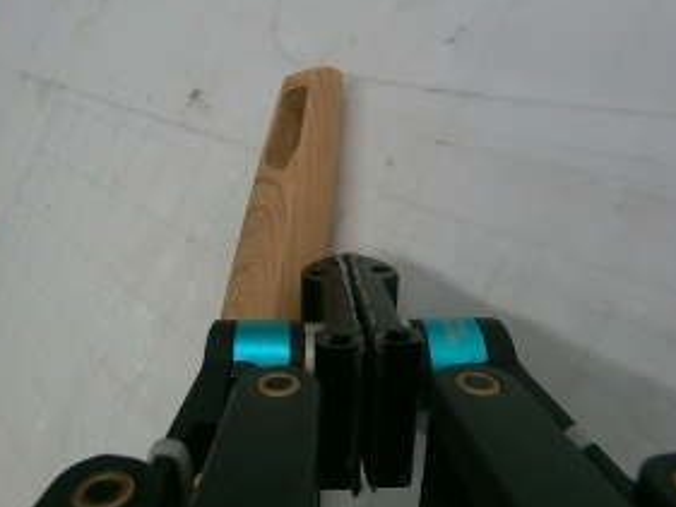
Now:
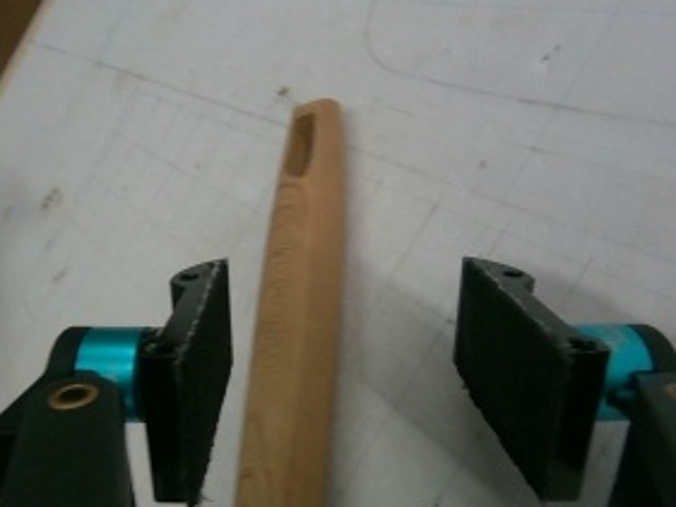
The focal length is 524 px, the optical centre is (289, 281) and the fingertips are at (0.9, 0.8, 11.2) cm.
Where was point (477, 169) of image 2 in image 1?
[384, 168]
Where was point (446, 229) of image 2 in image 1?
[354, 236]
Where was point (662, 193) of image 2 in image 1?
[571, 184]
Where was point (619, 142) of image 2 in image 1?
[526, 130]
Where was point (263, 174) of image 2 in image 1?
[176, 185]
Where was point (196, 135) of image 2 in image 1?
[114, 146]
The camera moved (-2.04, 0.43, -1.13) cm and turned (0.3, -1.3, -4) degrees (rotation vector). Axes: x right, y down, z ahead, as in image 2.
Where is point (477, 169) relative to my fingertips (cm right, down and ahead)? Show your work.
Match in image 1: (384, 168)
Lens distortion: small
With the camera's turn undone = (384, 168) rotated by (-0.3, 1.3, 4) degrees = (404, 178)
Shift in x = 404 - 477 = -73 px
Pixels from centre = 404 - 289 = 115 px
Depth = (focal length * move right - pixels from centre * move ahead) / shift = (524 * (-2.04) - 115 * (-1.13)) / (-73) = (-1068.96 - (-129.95)) / (-73) = -939.01 / (-73) = 12.9 cm
Right of the camera = (x - centre x) * depth / focal length = (477 - 289) * 12.9 / 524 = 4.6 cm
Down from the camera = (y - centre y) * depth / focal length = (169 - 281) * 12.9 / 524 = -2.8 cm
From the fingertips = (right, down, depth) - fingertips = (4.6, -2.8, 12.9) - (0.9, 0.8, 11.2) = (3.7, -3.6, 1.7) cm
Would closing now pinch that exact spot? no
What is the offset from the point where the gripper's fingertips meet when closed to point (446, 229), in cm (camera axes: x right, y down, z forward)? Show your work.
Match in image 1: (354, 236)
Lens distortion: small
With the camera's turn undone = (354, 236) rotated by (-0.3, 1.3, 4) degrees = (369, 244)
Shift in x = 369 - 446 = -77 px
Pixels from centre = 369 - 289 = 80 px
Depth = (focal length * move right - pixels from centre * move ahead) / shift = (524 * (-2.04) - 80 * (-1.13)) / (-77) = (-1068.96 - (-90.4)) / (-77) = -978.56 / (-77) = 12.7 cm
Right of the camera = (x - centre x) * depth / focal length = (446 - 289) * 12.7 / 524 = 3.8 cm
Down from the camera = (y - centre y) * depth / focal length = (229 - 281) * 12.7 / 524 = -1.3 cm
From the fingertips = (right, down, depth) - fingertips = (3.8, -1.3, 12.7) - (0.9, 0.8, 11.2) = (2.9, -2.1, 1.5) cm
Would closing now pinch that exact spot? no
